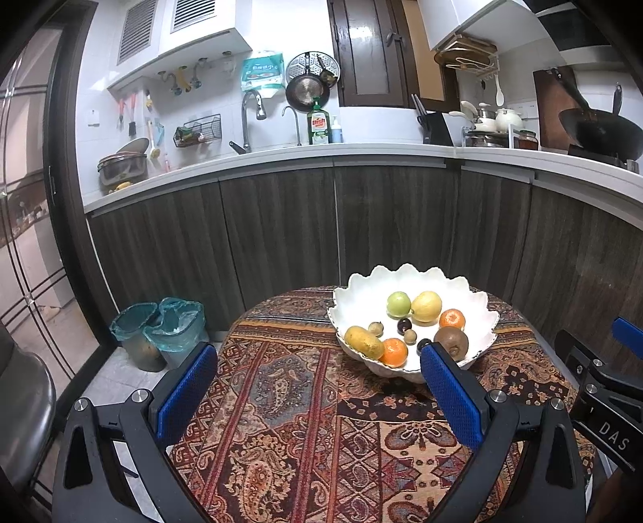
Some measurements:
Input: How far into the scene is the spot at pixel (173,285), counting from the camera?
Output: The spot at pixel (173,285) has a depth from the camera of 977mm.
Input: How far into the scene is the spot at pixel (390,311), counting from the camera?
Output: The spot at pixel (390,311) has a depth from the camera of 439mm.
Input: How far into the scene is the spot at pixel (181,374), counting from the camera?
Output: The spot at pixel (181,374) has a depth from the camera of 77mm.
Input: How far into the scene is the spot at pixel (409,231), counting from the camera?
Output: The spot at pixel (409,231) has a depth from the camera of 843mm.
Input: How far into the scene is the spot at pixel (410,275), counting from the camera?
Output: The spot at pixel (410,275) has a depth from the camera of 492mm.
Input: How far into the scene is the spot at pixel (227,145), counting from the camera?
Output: The spot at pixel (227,145) has a depth from the camera of 1219mm.
